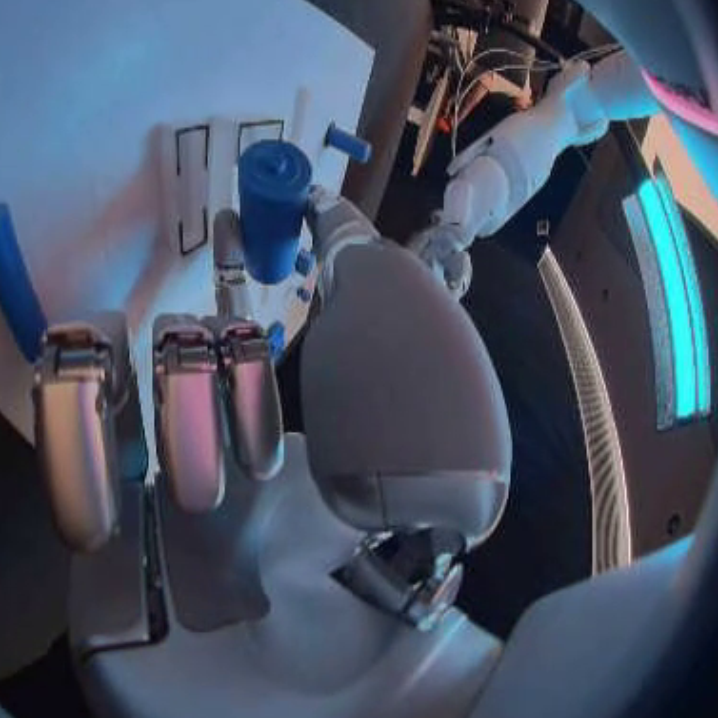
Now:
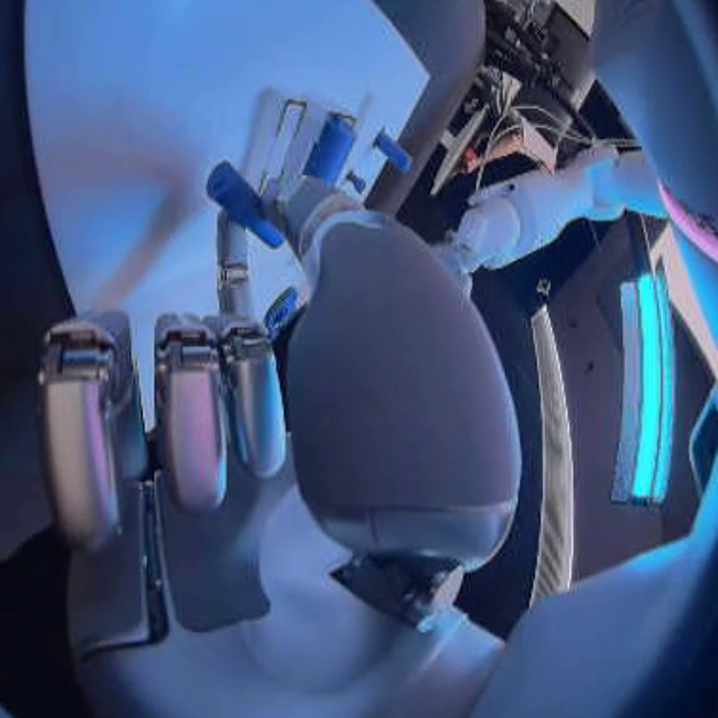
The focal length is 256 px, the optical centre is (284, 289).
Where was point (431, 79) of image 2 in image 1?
[377, 56]
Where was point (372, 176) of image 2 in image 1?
[337, 179]
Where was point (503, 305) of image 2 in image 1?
[507, 258]
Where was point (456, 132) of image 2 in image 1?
[423, 106]
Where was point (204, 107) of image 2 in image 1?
[82, 177]
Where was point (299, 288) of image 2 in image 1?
[284, 319]
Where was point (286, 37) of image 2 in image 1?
[162, 60]
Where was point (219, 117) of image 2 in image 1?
[105, 180]
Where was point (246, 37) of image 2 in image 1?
[108, 80]
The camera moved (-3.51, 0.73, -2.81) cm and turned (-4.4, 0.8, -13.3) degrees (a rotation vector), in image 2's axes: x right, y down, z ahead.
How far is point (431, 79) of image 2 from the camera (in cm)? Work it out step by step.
In image 1: (377, 56)
Lens distortion: too large to triangulate
Depth ≈ 28.4 cm
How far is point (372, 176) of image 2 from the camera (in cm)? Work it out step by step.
In image 1: (337, 179)
Lens distortion: too large to triangulate
Depth ≈ 34.3 cm
